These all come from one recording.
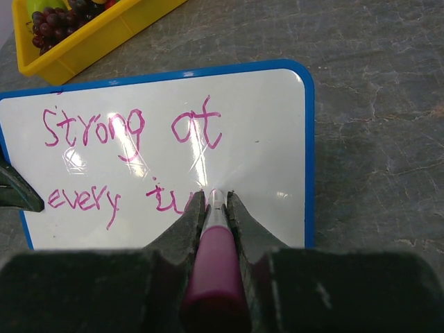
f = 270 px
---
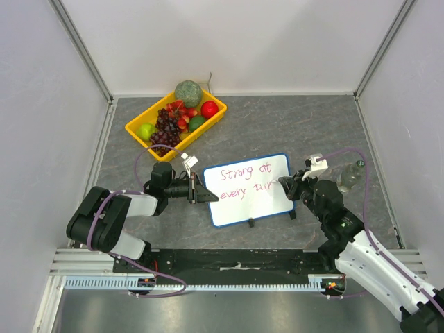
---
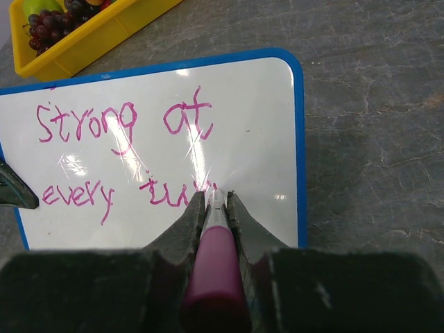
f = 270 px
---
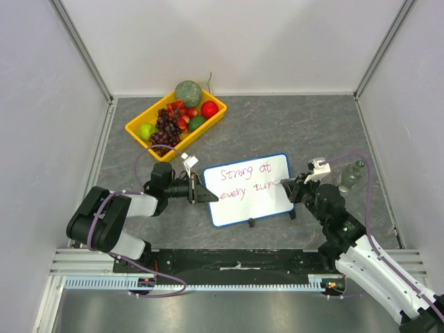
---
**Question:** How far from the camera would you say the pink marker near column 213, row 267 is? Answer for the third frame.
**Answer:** Roughly 7.1 cm.

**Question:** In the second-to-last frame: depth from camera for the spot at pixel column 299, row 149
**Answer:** The depth is 18.4 cm.

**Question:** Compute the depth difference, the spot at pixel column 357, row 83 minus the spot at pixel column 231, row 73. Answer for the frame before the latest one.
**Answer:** My estimate is 12.0 cm.

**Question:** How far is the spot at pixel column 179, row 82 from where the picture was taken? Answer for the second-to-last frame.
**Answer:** The spot at pixel column 179, row 82 sits about 20.0 cm away.

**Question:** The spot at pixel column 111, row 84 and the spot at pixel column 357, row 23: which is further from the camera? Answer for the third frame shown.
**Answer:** The spot at pixel column 357, row 23 is deeper.

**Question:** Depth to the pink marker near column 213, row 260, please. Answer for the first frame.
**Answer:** 7.4 cm.

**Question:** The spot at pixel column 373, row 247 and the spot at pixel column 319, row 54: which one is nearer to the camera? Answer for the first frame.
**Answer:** Looks like the spot at pixel column 373, row 247.

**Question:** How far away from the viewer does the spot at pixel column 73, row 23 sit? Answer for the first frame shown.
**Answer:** About 46.0 cm.

